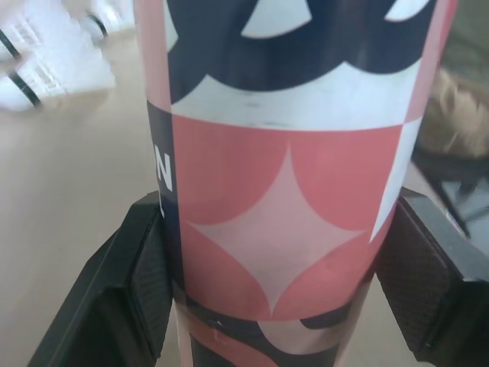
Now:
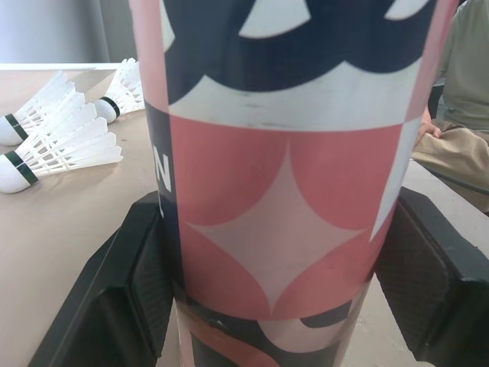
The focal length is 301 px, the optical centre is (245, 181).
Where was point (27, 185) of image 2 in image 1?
[32, 103]
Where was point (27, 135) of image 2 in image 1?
[19, 51]
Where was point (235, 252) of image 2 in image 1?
moved
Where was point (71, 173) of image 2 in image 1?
[68, 94]
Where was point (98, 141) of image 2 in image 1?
[92, 67]
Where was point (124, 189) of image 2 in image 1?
[118, 113]
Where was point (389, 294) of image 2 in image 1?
on the gripper
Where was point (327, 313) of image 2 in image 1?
on the gripper
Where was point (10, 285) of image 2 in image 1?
[40, 185]
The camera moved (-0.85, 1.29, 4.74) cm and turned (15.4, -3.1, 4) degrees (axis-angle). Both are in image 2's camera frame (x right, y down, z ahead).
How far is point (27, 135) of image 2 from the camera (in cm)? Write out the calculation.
Same point in image 1: (19, 51)
Lens distortion: small
Corrected for the turn = (19, 51) rotated by (-15.4, 3.1, -4) degrees = (52, 155)
Disparity in x = 52 − 27 = 25 px
Pixels from centre = 52 − 245 = -193 px
Depth = (focal length × move right − pixels from centre × move ahead) / disparity = (301 × (-0.85) − (-193) × 4.74) / 25 = (-255.85 − (-914.82)) / 25 = 658.97 / 25 = 26.4 cm
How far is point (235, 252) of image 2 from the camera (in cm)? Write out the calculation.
Same point in image 1: it moved, so can't triangulate
Estimated depth ≈ 5.7 cm
